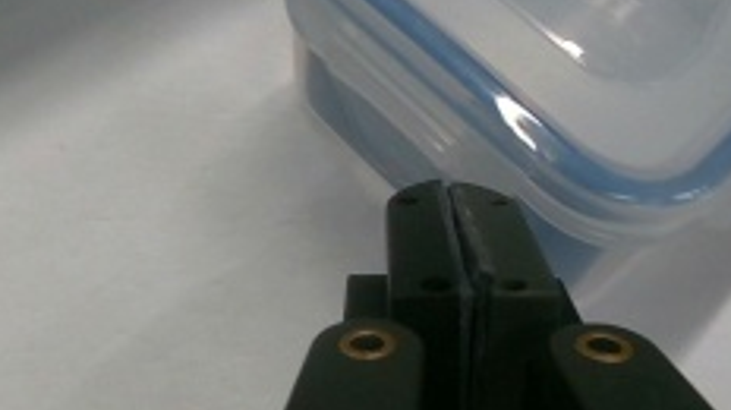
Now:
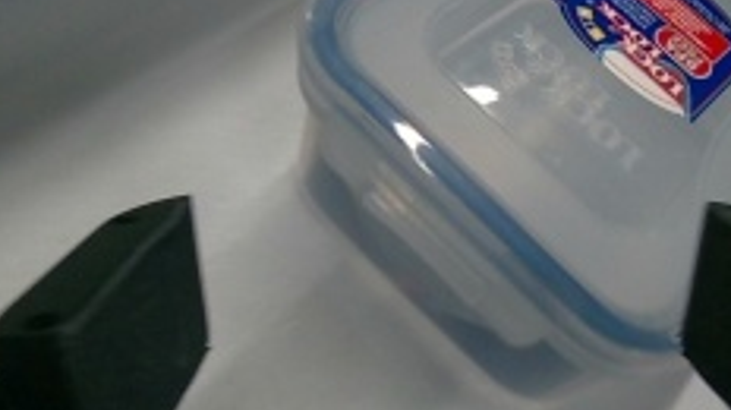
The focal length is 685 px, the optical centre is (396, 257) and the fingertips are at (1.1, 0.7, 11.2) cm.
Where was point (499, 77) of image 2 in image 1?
out of view
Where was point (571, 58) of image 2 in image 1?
out of view
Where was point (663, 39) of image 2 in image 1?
out of view
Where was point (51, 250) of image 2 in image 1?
[55, 156]
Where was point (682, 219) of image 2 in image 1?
[688, 72]
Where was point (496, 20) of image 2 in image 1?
out of view
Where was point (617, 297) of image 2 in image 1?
[609, 151]
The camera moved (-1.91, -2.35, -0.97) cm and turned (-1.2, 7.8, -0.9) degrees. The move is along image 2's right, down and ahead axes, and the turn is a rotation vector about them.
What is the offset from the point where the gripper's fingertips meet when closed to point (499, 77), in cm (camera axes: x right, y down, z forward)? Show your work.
Match in image 1: out of view, so can't triangulate
Depth ≈ 12.0 cm
Right of the camera = (x − centre x) × depth ÷ focal length = (499 − 396) × 12.0 ÷ 685 = 1.8 cm
Down from the camera = (y − centre y) × depth ÷ focal length = (77 − 257) × 12.0 ÷ 685 = -3.2 cm
From the fingertips = (right, down, depth) − fingertips = (1.8, -3.2, 12.0) − (1.1, 0.7, 11.2) = (0.7, -3.9, 0.8) cm
Between the fingers? no
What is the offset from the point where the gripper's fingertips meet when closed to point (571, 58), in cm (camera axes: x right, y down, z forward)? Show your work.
Match in image 1: out of view, so can't triangulate
Depth ≈ 12.5 cm
Right of the camera = (x − centre x) × depth ÷ focal length = (571 − 396) × 12.5 ÷ 685 = 3.2 cm
Down from the camera = (y − centre y) × depth ÷ focal length = (58 − 257) × 12.5 ÷ 685 = -3.6 cm
From the fingertips = (right, down, depth) − fingertips = (3.2, -3.6, 12.5) − (1.1, 0.7, 11.2) = (2.1, -4.3, 1.3) cm
Between the fingers? no
